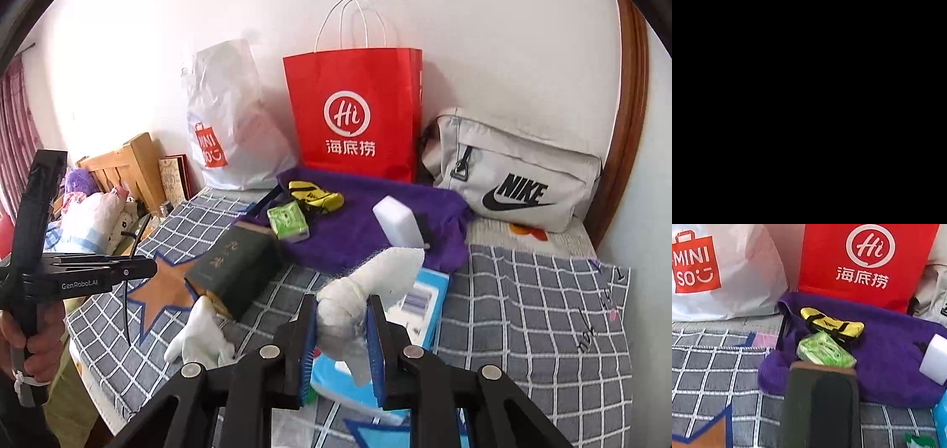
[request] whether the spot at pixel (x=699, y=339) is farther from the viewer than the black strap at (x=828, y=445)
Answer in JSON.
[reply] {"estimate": true}
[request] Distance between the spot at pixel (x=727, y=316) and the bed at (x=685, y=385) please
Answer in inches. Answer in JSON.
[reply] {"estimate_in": 5.8}
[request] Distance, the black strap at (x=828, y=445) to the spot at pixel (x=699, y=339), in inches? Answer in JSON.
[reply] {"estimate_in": 13.1}
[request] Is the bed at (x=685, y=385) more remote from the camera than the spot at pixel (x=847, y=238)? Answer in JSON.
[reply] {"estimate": false}
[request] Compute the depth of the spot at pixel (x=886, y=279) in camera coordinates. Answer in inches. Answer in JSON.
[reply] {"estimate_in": 16.5}
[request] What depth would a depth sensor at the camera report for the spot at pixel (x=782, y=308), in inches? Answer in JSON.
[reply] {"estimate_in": 16.4}
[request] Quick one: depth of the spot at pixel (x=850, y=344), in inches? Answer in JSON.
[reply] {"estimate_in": 14.6}
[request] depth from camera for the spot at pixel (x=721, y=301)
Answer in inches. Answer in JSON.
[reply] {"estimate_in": 14.3}
